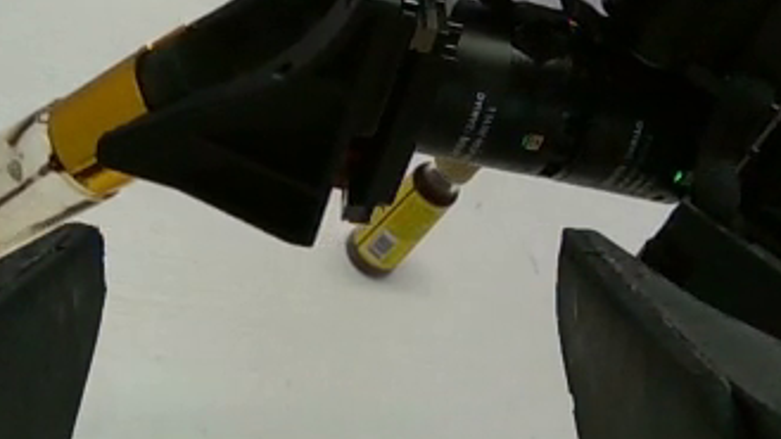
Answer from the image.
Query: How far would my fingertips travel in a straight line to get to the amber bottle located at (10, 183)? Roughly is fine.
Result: I'd put it at 24 cm.
